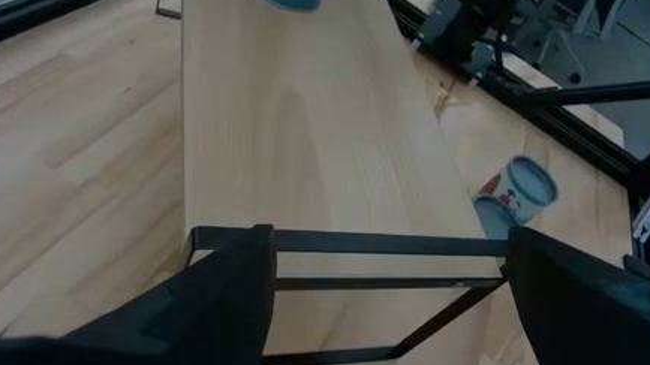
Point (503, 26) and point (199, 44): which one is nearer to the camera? Point (199, 44)
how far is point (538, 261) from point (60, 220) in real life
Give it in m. 0.367 m
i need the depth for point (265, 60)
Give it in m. 0.343 m
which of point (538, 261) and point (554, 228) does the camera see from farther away Point (554, 228)
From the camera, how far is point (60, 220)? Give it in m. 0.371 m
